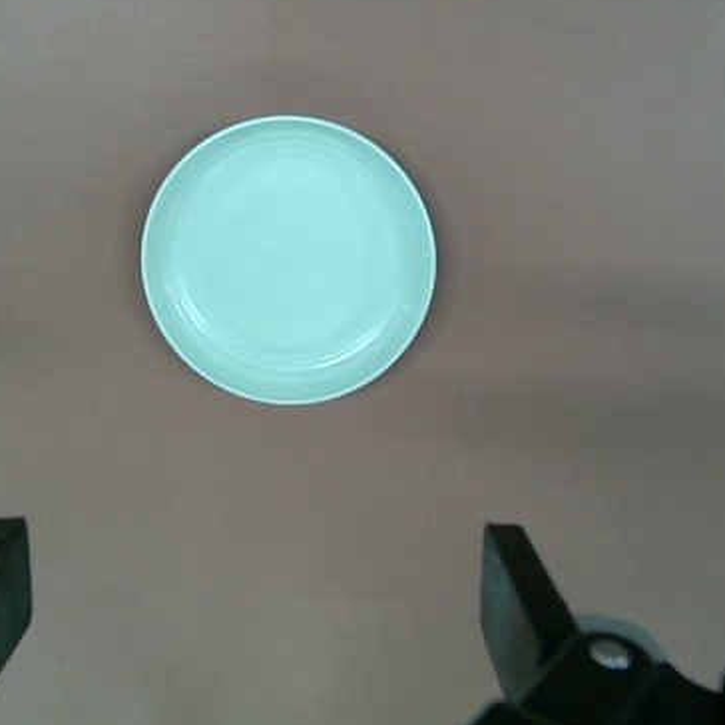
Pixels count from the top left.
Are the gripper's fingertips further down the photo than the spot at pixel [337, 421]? yes
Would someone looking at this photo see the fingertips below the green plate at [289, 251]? yes
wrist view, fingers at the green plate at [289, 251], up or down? up
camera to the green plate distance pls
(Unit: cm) 54.0
